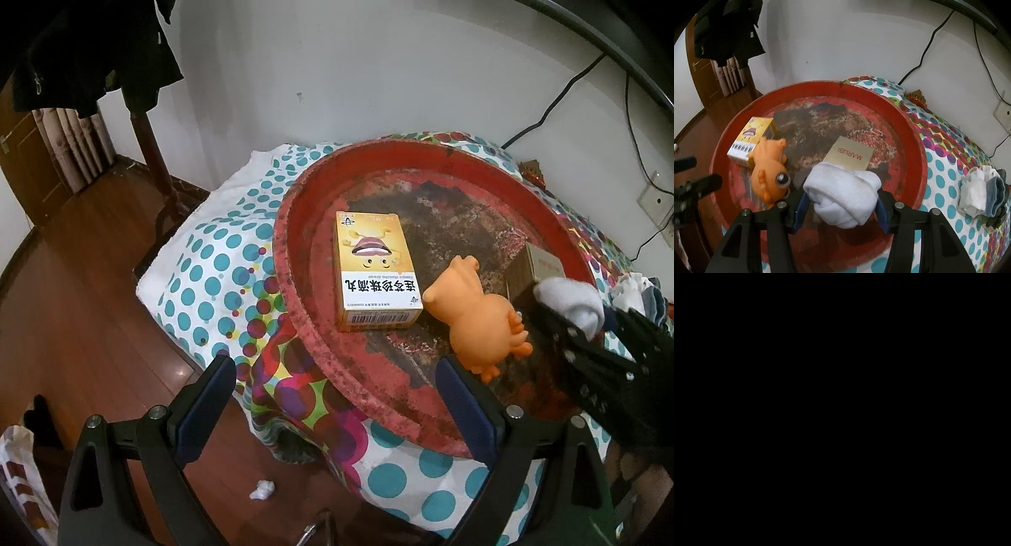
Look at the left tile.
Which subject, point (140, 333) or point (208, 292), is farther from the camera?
point (140, 333)

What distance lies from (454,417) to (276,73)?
0.692m

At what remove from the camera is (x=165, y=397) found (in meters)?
0.666

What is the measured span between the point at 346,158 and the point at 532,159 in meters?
0.361

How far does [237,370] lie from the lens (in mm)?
296

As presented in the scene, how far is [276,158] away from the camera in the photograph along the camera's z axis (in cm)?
53.4

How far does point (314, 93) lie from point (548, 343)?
609mm

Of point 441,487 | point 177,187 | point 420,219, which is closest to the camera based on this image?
point 441,487

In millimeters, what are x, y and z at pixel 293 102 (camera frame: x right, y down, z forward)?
(-101, -438, 502)

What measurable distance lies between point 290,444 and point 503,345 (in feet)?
1.426

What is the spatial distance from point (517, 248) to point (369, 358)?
0.707 feet

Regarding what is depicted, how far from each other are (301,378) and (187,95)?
999 millimetres

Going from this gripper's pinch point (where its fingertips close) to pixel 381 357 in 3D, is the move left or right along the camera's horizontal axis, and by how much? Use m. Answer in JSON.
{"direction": "right", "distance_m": 0.031}

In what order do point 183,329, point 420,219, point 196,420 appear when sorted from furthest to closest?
point 183,329
point 420,219
point 196,420

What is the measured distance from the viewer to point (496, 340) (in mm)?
130

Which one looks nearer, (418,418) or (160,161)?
(418,418)

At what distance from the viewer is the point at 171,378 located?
705mm

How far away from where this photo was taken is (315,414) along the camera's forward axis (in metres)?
0.146

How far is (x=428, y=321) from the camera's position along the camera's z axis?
18.4 cm

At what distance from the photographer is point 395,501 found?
0.116m

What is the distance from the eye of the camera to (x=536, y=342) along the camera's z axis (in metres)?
0.177

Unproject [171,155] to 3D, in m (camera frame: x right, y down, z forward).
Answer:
(-0.809, -0.639, 0.969)

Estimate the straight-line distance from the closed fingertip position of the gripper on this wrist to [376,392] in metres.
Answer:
0.048

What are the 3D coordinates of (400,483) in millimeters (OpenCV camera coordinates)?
(40, 123, 122)

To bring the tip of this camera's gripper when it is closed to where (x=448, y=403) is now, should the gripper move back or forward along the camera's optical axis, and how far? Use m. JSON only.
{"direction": "back", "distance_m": 0.039}

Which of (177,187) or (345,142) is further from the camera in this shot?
(177,187)

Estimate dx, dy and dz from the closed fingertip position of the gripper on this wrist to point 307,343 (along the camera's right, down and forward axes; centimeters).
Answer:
(-1.4, -0.5, 0.0)
